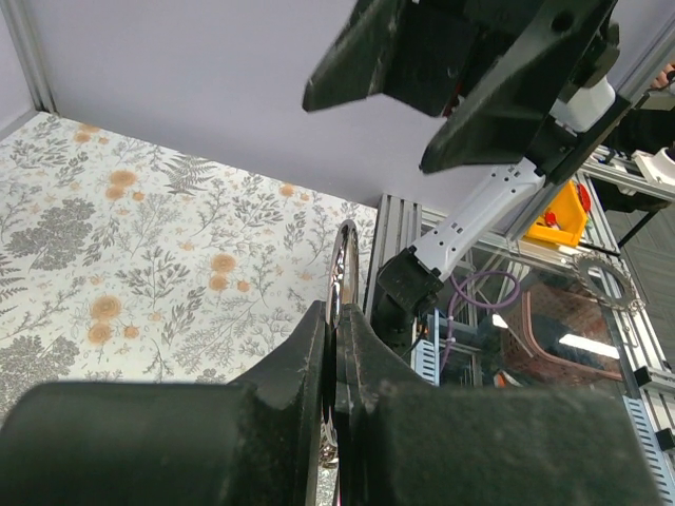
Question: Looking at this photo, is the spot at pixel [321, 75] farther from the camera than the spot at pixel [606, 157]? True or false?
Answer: False.

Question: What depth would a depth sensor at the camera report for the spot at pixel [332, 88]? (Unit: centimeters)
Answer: 19.2 centimeters.

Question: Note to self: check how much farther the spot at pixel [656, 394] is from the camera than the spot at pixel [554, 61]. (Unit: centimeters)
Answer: 54.8 centimeters.

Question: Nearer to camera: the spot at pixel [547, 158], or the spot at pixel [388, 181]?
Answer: The spot at pixel [547, 158].

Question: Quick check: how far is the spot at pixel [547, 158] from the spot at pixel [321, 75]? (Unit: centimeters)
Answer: 43.1 centimeters.

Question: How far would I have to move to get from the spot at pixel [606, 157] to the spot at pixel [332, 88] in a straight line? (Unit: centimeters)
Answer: 138.2 centimeters.

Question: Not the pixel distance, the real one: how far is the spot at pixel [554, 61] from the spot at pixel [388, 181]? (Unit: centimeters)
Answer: 70.4 centimeters.

